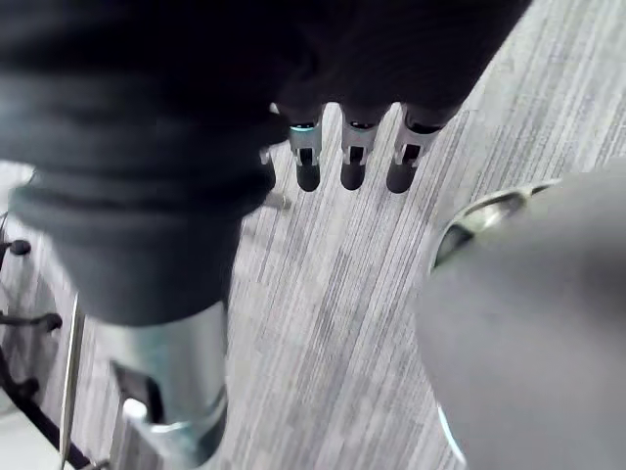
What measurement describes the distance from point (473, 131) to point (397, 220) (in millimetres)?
202

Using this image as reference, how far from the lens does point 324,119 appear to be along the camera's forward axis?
634mm

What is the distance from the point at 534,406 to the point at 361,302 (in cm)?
48.0

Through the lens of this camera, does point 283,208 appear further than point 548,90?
Yes

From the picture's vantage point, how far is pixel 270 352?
2.324 ft

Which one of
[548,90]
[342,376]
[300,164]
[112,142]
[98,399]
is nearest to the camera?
[112,142]

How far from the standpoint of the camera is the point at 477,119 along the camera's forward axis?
526 millimetres

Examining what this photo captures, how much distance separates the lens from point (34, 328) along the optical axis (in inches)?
42.89

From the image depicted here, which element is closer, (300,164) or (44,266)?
(300,164)

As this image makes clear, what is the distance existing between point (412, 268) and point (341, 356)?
9.50 inches

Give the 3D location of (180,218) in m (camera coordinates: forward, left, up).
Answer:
(0.057, 0.024, 0.005)

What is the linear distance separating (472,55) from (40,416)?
1.573 meters

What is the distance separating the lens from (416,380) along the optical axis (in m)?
0.582

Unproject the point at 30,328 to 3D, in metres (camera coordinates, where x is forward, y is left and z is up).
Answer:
(1.098, 1.025, -0.303)

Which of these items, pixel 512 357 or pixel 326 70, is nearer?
pixel 326 70

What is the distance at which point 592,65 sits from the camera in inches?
18.09

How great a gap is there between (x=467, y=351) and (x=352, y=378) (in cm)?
48.6

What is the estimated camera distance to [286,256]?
2.255ft

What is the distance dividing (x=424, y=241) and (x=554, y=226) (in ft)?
1.327

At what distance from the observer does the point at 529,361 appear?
5.92 inches

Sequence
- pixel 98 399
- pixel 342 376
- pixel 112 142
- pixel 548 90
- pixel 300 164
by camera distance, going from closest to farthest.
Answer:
1. pixel 112 142
2. pixel 300 164
3. pixel 548 90
4. pixel 342 376
5. pixel 98 399

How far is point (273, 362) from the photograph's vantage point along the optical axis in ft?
2.317

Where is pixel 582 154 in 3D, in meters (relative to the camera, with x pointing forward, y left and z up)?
(0.467, -0.441, 0.148)
